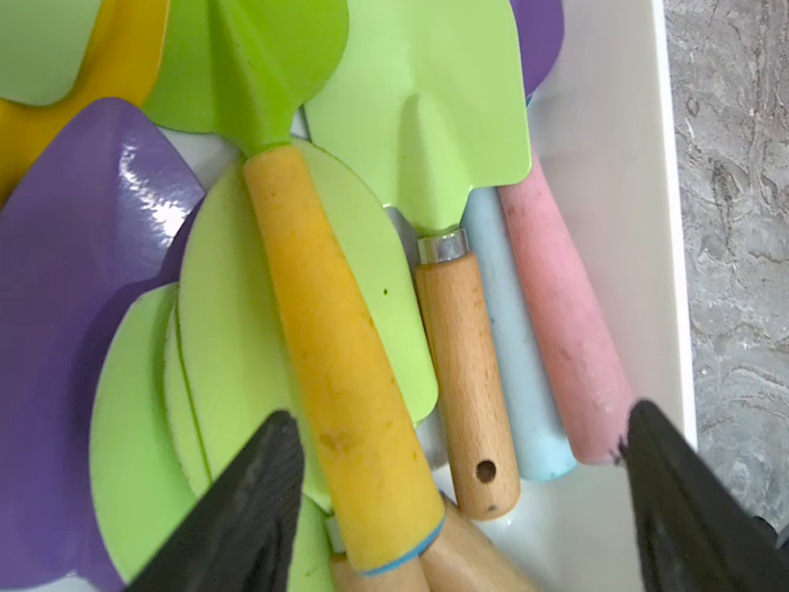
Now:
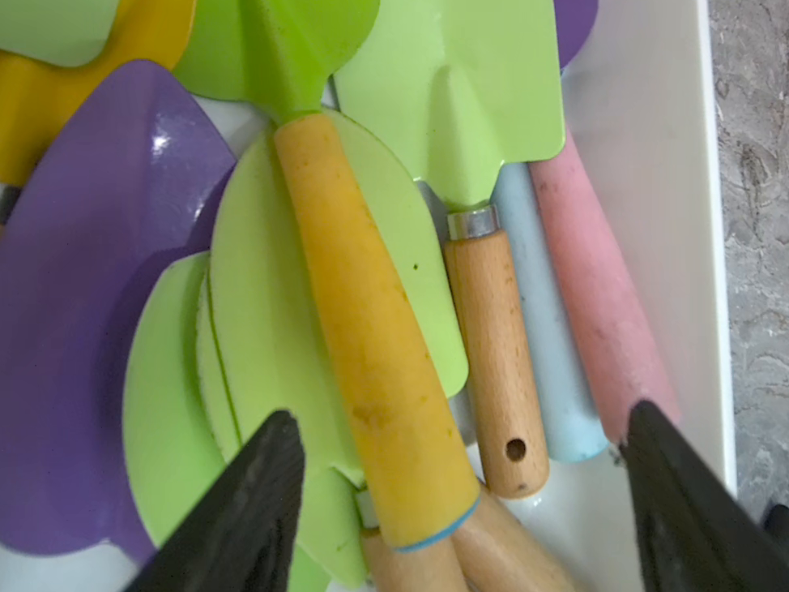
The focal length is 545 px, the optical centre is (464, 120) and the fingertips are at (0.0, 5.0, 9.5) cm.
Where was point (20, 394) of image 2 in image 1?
out of view
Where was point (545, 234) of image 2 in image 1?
[514, 257]
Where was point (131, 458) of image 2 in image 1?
[98, 491]
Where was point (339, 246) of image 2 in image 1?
[308, 275]
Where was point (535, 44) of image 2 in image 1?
[500, 71]
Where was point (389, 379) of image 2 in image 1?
[355, 405]
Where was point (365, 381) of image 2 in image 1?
[332, 408]
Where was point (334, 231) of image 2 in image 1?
[302, 260]
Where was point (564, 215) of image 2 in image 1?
[531, 238]
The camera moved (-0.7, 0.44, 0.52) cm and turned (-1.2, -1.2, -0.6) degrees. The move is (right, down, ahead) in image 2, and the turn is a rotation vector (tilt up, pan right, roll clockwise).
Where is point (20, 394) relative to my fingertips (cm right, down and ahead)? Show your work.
In image 1: out of view, so can't triangulate
Depth ≈ 10.5 cm
Right of the camera ≈ -8.6 cm
Down from the camera ≈ 4.9 cm
Offset = (right, down, depth) − fingertips = (-8.6, 4.9, 10.5) − (0.0, 5.0, 9.5) = (-8.6, -0.1, 1.0) cm
Between the fingers? no
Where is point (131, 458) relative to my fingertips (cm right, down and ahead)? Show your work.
In image 1: (98, 491)
Lens distortion: small
Corrected for the turn = (98, 491) rotated by (1.2, 1.2, 0.6) degrees = (115, 466)
Parallax in x = 115 − 131 = -16 px
Pixels from centre = 115 − 464 = -349 px
Depth = (focal length × move right − pixels from centre × move ahead) ÷ parallax = (545 × (-0.7) − (-349) × 0.52) ÷ (-16) = (-381.5 − (-181.48)) ÷ (-16) = -200.02 ÷ (-16) = 12.5 cm
Right of the camera ≈ -7.6 cm
Down from the camera ≈ 7.2 cm
Offset = (right, down, depth) − fingertips = (-7.6, 7.2, 12.5) − (0.0, 5.0, 9.5) = (-7.6, 2.2, 3.0) cm
Between the fingers? no
